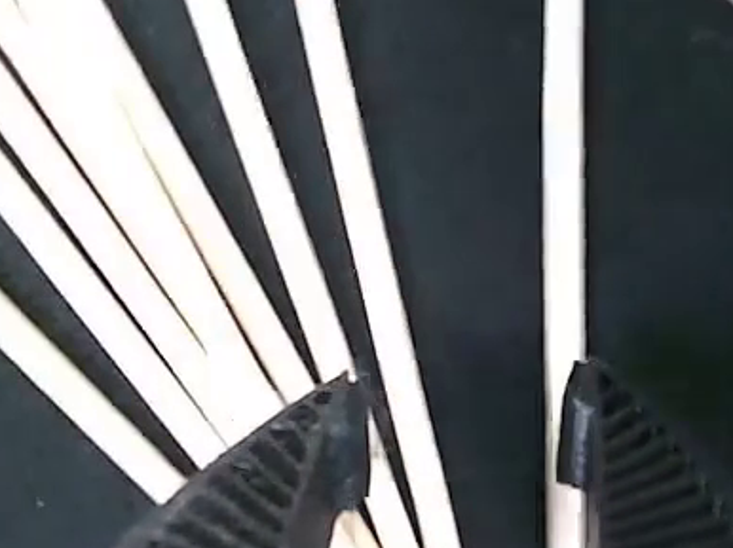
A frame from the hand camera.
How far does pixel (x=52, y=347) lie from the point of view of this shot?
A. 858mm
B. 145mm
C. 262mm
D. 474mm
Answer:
B.
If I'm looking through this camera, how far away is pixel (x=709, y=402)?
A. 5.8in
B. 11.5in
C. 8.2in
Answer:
A.
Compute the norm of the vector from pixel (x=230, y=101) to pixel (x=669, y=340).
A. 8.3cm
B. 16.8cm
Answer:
A.
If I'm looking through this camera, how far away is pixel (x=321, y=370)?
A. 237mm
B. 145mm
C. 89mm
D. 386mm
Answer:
B.
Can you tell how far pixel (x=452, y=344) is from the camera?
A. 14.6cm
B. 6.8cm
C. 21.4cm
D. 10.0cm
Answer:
A.
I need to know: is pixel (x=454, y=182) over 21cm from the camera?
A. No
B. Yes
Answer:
A.
